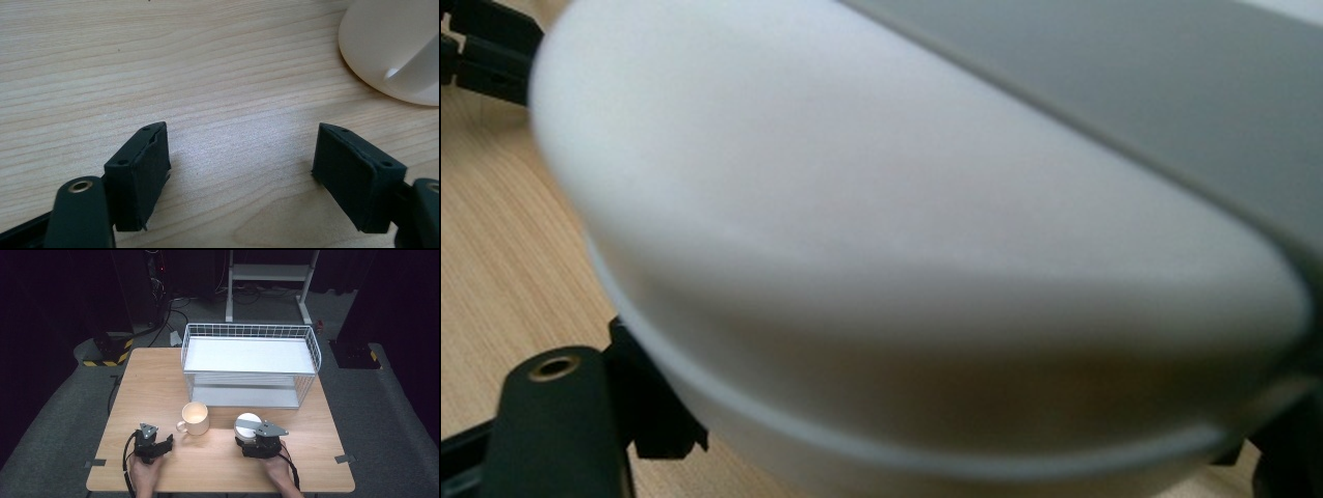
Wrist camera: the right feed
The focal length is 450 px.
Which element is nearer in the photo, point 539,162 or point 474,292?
point 474,292

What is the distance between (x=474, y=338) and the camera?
0.15m

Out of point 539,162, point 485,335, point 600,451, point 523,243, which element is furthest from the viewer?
point 539,162

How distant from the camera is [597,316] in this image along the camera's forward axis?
0.16m

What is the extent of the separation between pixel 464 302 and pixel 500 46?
5.05 inches

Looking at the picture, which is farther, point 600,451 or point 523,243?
point 523,243

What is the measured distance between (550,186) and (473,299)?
0.06 meters

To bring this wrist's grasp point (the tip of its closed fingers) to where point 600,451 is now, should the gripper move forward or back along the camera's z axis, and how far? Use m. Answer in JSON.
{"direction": "back", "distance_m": 0.061}

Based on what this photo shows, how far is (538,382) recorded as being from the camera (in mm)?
62

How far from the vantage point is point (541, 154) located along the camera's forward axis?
21.9 cm

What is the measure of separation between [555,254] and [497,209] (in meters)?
0.04

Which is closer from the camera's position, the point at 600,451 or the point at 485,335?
the point at 600,451

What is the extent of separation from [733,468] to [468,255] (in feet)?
0.48

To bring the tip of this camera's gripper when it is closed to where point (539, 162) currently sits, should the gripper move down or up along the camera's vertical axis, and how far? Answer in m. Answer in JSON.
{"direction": "up", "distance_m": 0.048}

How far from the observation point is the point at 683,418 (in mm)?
75

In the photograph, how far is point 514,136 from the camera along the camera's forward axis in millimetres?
229

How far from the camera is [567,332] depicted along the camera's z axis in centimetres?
15.4

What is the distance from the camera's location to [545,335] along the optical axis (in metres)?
0.15

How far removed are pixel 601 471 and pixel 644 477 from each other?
69 mm

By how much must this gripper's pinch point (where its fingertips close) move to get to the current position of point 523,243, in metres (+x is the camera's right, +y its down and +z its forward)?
(-0.153, -0.009, 0.069)

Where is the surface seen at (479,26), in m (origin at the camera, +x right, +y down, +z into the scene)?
(-0.190, -0.106, 0.213)

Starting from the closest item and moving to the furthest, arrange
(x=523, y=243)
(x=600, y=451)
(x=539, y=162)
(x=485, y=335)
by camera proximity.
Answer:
(x=600, y=451)
(x=485, y=335)
(x=523, y=243)
(x=539, y=162)

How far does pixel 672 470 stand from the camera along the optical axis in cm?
11.4

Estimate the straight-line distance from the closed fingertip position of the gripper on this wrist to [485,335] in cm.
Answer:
15.2

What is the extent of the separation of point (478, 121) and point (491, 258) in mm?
112

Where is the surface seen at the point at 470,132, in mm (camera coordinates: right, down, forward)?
(-211, -60, 231)

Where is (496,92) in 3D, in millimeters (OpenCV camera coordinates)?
(-188, -77, 219)
